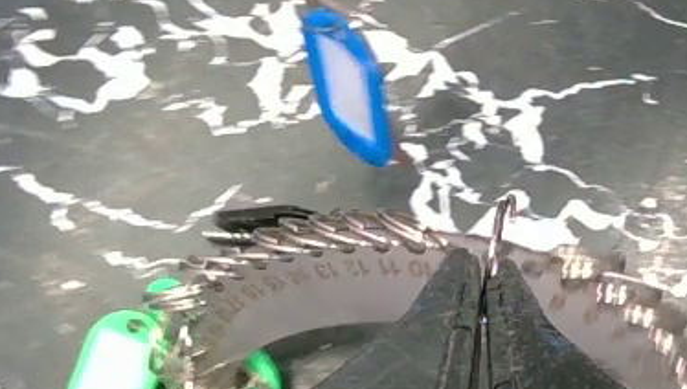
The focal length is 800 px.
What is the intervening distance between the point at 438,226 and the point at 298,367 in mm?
59

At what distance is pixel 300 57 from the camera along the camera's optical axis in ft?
0.859

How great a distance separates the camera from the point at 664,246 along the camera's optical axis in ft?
0.777

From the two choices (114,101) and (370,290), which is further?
(114,101)

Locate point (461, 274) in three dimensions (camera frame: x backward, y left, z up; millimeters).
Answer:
(-126, -19, -13)

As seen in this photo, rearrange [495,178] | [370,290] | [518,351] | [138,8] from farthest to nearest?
[138,8]
[495,178]
[370,290]
[518,351]

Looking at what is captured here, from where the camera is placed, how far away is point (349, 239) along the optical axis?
0.592ft

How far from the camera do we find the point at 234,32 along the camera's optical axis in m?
0.266

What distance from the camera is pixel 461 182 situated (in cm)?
24.7

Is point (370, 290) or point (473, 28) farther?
point (473, 28)

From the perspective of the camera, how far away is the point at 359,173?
25.1 centimetres

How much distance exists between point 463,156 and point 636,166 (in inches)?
2.21

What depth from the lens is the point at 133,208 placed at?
25.4cm

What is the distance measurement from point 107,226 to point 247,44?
0.070 metres

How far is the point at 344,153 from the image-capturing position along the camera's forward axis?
253 mm

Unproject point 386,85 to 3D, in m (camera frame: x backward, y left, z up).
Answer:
(-0.257, -0.015, 0.035)

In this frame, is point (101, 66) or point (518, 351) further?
point (101, 66)

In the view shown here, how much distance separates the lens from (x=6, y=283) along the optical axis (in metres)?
0.251

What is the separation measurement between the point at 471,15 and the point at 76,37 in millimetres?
126

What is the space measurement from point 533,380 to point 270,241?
0.370ft

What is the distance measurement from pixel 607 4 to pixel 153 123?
15.3cm

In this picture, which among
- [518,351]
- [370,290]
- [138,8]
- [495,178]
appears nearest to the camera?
[518,351]

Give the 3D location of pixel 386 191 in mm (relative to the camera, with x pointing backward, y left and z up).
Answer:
(-249, -14, 1)
